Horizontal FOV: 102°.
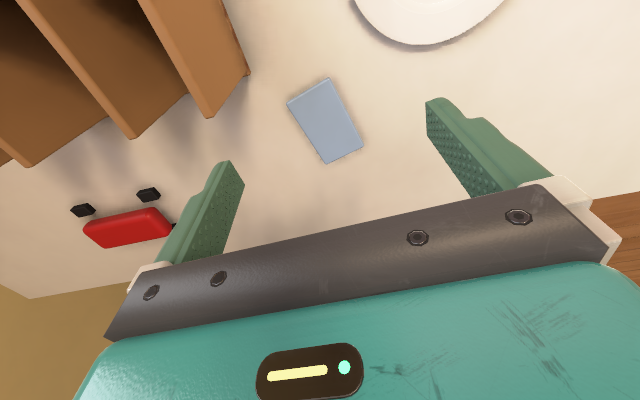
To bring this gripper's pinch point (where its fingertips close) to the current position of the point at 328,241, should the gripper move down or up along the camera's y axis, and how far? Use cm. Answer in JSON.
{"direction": "down", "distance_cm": 4.0}

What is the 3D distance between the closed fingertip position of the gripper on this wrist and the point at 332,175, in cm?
23.4

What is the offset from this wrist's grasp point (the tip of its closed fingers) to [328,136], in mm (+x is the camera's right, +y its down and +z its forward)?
(8, -51, 186)

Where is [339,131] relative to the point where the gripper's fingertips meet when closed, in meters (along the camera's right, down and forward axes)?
(0.022, -0.057, 0.182)

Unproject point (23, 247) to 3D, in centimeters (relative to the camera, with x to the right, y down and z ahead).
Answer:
(-54.3, 8.7, 47.9)

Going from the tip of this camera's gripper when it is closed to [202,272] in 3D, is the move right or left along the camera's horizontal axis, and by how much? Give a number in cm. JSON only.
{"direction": "left", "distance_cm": 3.5}

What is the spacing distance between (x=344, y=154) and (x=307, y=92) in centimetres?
9.4

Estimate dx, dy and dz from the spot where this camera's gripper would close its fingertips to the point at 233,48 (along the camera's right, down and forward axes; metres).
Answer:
(-0.087, -0.117, 0.104)

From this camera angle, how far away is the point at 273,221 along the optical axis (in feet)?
1.46

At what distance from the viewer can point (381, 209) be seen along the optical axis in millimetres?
428

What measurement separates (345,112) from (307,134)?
55mm

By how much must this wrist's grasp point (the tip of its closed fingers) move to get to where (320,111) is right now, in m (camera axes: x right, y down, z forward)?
(-0.003, -0.076, 0.164)

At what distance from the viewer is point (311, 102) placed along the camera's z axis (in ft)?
1.01

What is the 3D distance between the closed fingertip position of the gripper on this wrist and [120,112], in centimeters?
15.6

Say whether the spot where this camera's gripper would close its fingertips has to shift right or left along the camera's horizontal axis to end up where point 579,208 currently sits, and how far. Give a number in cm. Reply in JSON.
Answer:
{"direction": "right", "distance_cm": 6.3}

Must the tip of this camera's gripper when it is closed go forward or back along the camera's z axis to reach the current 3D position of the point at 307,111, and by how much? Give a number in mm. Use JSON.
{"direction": "forward", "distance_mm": 164}

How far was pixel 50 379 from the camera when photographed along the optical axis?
2.344 feet

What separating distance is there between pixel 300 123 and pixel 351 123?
0.06 m

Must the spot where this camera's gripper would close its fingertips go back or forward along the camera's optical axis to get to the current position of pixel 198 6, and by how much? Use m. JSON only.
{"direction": "forward", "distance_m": 0.050}

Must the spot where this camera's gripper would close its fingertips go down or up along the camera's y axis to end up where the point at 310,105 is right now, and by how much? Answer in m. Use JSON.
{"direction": "up", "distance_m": 0.082}
